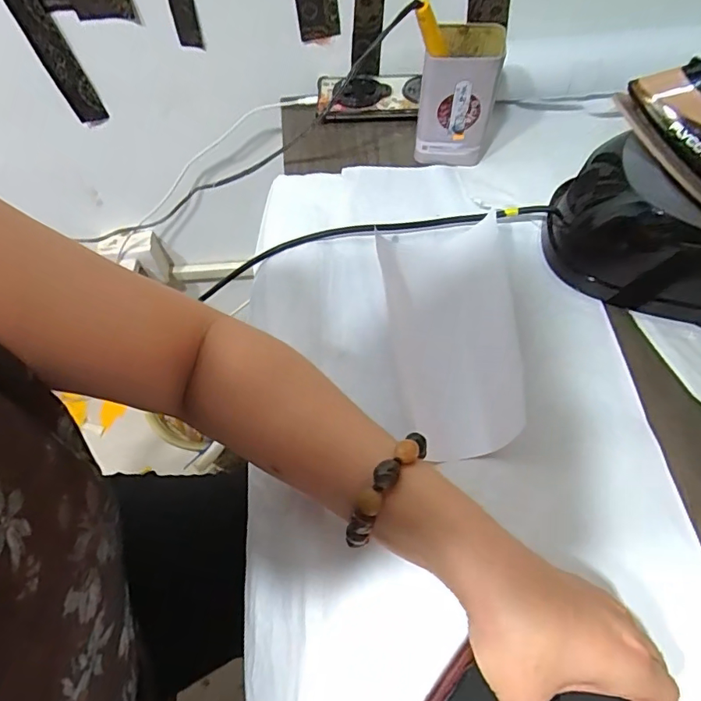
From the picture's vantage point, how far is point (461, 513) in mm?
258

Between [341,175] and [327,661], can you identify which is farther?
[341,175]

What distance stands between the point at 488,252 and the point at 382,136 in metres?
0.20

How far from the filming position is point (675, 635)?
1.026ft

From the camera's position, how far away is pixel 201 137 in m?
0.68

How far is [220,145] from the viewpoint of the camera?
2.273ft

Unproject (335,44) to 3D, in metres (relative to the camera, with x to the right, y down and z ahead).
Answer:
(-0.018, -0.365, 0.594)

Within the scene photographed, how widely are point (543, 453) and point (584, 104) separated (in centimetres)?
44.3

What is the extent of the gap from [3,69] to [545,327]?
0.66 metres

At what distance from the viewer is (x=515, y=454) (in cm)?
37.4

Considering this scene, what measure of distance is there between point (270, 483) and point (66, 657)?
18.7cm

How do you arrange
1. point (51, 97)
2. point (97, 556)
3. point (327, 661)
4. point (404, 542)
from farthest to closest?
point (51, 97), point (327, 661), point (404, 542), point (97, 556)

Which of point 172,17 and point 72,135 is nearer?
point 172,17

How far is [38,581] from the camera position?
0.681ft

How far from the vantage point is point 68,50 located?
1.877ft

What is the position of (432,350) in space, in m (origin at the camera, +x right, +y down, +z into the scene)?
(0.070, 0.000, 0.423)

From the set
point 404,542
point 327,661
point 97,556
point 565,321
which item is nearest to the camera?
point 97,556

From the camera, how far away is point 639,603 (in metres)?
0.33

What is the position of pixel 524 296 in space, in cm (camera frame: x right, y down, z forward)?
(15.5, -4.8, 44.5)

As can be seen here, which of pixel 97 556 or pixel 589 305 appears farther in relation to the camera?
pixel 589 305

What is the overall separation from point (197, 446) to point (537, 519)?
0.65 meters

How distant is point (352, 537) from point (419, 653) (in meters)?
0.10

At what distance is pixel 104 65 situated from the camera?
590 millimetres
